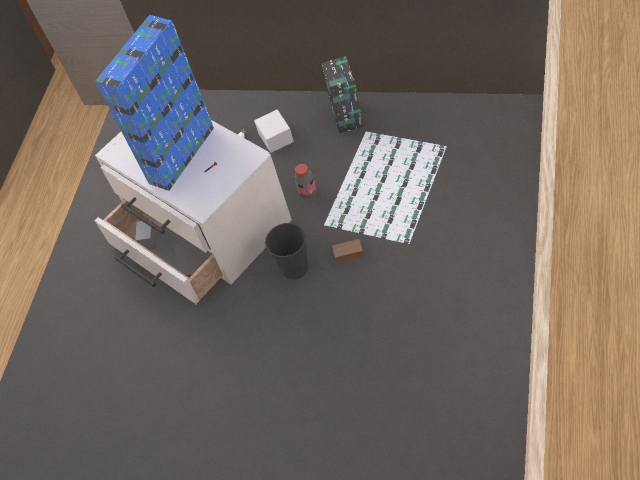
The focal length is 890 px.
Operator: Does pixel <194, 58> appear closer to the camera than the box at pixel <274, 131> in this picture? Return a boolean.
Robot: False
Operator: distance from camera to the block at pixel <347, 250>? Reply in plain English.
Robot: Approximately 2.01 m.
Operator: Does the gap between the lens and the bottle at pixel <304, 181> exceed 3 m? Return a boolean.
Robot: False
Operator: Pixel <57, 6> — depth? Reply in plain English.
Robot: Its depth is about 3.07 m.
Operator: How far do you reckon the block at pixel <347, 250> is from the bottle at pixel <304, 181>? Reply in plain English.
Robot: 0.21 m
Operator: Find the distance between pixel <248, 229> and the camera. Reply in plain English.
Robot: Roughly 1.99 m.
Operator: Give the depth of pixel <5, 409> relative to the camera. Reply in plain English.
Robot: Approximately 1.95 m.
